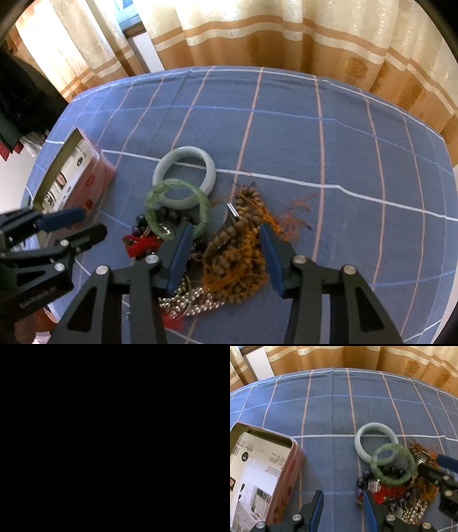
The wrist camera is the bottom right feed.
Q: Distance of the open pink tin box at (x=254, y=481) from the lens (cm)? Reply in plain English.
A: Measured from the camera, the open pink tin box at (x=254, y=481) is 16.0 cm away.
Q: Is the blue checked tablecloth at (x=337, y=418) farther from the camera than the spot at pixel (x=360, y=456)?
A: yes
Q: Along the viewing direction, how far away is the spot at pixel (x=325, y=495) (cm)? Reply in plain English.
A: The spot at pixel (x=325, y=495) is at a depth of 15.9 cm.
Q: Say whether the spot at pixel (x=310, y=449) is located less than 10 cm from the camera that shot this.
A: no
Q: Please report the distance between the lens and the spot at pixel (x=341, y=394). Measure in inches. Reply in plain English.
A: The distance from the camera to the spot at pixel (x=341, y=394) is 9.7 in.
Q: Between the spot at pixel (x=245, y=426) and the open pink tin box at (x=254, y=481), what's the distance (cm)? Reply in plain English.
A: The real-world distance between the spot at pixel (x=245, y=426) and the open pink tin box at (x=254, y=481) is approximately 10.0 cm.
